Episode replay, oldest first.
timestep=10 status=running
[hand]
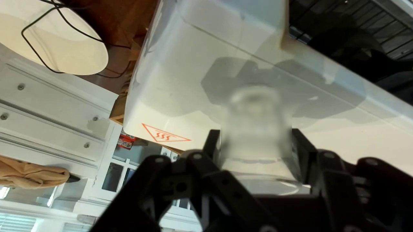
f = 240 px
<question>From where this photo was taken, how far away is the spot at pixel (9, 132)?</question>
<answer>1297 mm</answer>
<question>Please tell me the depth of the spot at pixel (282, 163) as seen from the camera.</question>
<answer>143 mm</answer>
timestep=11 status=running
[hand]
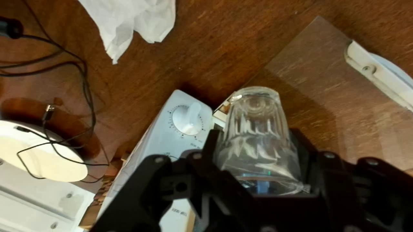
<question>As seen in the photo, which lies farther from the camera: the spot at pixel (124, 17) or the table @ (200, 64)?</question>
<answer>the table @ (200, 64)</answer>
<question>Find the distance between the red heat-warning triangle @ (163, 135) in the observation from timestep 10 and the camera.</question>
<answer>271 mm</answer>
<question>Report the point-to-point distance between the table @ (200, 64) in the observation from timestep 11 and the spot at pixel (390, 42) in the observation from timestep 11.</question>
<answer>208 mm</answer>
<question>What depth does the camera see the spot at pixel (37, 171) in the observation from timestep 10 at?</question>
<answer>1357 mm</answer>
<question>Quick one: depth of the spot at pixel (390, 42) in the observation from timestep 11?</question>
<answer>245 mm</answer>
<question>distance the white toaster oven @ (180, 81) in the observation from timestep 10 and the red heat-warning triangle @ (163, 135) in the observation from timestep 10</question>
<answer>118 mm</answer>
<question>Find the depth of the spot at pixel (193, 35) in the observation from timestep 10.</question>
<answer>128 mm</answer>
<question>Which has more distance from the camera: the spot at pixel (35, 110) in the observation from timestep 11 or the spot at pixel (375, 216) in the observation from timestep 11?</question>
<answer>the spot at pixel (35, 110) in the observation from timestep 11</answer>
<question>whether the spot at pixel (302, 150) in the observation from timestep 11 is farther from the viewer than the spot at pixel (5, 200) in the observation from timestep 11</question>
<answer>no</answer>
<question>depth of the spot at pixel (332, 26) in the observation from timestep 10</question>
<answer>313 mm</answer>
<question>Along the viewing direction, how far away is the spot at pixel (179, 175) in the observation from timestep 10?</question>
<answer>114 mm</answer>
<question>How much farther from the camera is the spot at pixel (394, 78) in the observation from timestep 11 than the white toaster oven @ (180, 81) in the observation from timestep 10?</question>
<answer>65 mm</answer>
